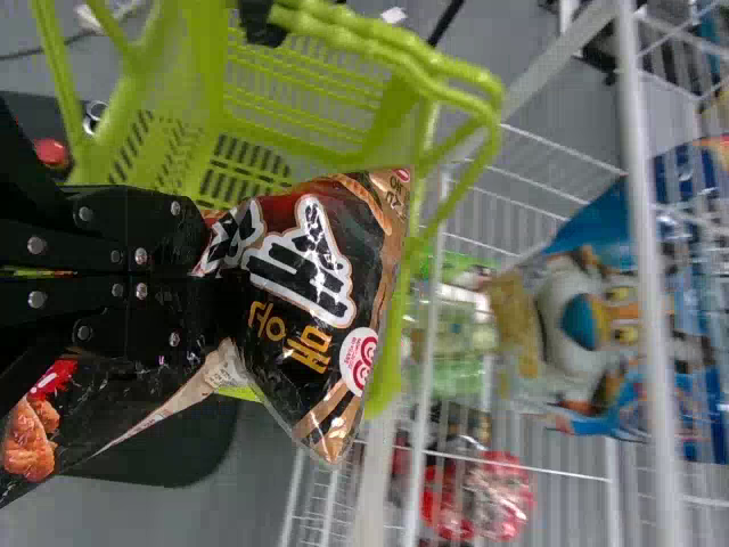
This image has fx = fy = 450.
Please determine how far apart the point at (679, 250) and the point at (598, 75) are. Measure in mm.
1865 millimeters
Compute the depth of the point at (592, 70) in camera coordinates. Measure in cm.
189.9 centimeters
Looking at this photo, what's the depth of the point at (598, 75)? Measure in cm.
189.9 centimeters
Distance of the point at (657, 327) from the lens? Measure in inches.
9.4 inches
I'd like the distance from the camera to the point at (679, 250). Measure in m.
0.382 meters
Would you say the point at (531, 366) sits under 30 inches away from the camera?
Yes
